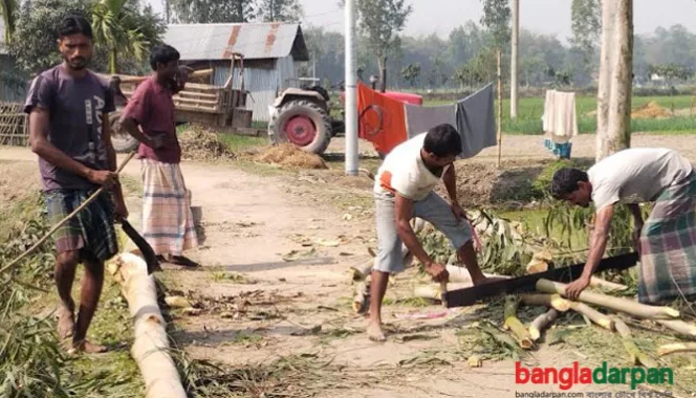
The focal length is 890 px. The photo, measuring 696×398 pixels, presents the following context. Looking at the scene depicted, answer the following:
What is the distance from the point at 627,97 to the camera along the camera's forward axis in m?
8.40

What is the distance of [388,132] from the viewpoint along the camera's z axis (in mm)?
17085

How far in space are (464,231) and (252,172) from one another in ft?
31.3

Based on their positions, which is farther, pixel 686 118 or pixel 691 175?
pixel 686 118

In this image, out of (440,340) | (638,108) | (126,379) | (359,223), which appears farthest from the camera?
(638,108)

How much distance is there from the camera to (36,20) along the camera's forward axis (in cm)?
2636

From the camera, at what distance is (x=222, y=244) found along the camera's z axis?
29.9 feet

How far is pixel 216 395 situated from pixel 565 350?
7.09ft

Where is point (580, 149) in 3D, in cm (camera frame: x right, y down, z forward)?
(612, -131, 2338)

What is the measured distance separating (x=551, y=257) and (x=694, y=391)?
7.45 ft

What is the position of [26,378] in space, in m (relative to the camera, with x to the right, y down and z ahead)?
(-1.57, 0.88, 4.36)

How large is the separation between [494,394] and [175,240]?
3.76 meters

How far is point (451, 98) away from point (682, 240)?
49.8m

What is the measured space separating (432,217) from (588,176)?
3.53 ft

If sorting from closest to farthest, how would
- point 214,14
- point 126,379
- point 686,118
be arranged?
point 126,379, point 686,118, point 214,14

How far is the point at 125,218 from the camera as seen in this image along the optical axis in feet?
18.7

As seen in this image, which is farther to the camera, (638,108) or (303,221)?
(638,108)

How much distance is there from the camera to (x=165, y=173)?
302 inches

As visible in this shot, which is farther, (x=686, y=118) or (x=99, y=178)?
(x=686, y=118)

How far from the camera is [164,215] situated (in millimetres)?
7698

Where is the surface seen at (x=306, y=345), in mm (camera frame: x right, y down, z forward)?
(-265, 937, 5700)

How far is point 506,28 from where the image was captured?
208ft

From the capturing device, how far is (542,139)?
2659 cm
